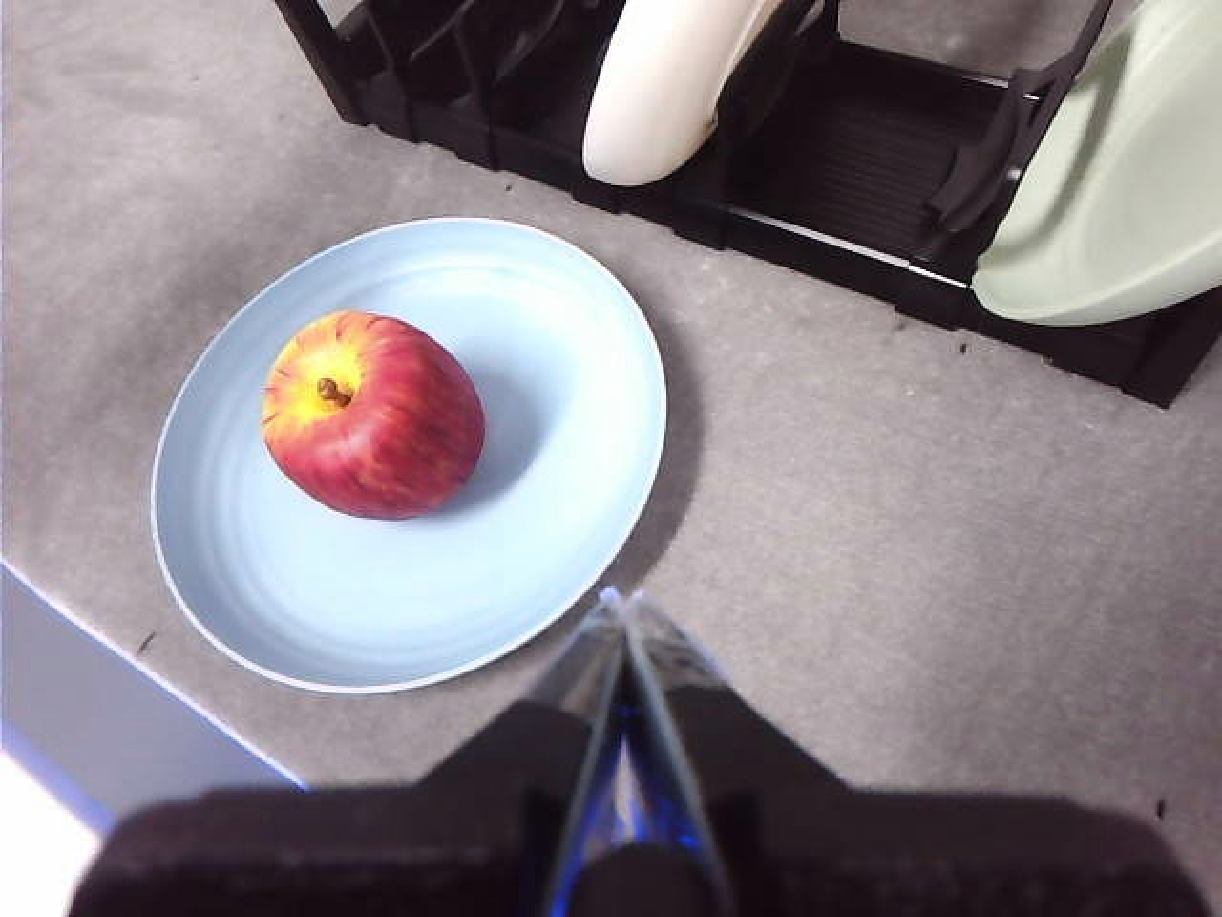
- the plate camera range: 34.0 cm.
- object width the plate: 19.8 cm.
